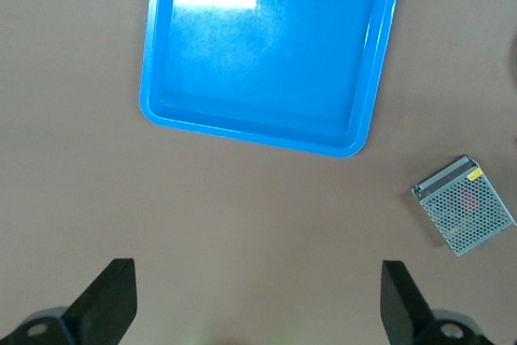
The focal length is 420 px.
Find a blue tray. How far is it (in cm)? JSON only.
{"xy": [265, 40], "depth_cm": 60.6}
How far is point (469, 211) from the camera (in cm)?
61.0
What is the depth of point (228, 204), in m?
0.662
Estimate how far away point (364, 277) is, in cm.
68.0
